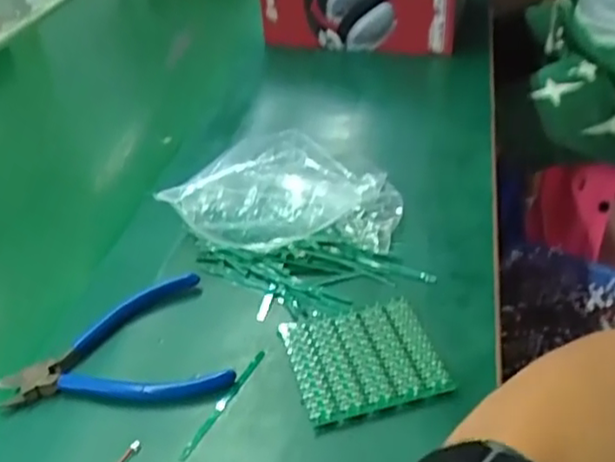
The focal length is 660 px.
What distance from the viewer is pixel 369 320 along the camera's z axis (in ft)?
1.45

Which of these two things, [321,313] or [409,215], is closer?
[321,313]

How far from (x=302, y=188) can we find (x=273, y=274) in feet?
0.34

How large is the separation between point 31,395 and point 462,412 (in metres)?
0.27

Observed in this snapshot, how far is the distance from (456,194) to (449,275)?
103mm

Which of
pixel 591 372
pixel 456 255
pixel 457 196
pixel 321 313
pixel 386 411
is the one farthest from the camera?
pixel 457 196

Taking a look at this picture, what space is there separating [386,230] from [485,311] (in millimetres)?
105

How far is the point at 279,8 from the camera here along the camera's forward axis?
834 millimetres

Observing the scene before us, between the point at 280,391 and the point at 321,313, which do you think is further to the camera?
the point at 321,313

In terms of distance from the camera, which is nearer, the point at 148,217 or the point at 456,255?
the point at 456,255

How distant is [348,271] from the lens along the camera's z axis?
19.34 inches

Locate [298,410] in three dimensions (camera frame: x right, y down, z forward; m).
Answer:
(-0.005, 0.106, 0.390)

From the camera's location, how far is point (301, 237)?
1.652 feet

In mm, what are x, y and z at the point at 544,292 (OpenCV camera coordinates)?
(374, 97, 1043)

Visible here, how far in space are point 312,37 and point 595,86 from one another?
0.55 meters

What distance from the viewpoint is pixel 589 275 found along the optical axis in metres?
1.08

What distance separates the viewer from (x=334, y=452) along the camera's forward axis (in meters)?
0.38

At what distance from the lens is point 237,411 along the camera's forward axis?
15.30 inches

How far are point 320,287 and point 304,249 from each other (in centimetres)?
4.0

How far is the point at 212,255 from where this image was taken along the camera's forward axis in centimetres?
51.6

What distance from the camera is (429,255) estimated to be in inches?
20.05

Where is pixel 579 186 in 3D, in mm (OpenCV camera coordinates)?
(507, -83, 1230)

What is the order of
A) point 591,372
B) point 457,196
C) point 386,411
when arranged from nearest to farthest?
point 591,372 < point 386,411 < point 457,196
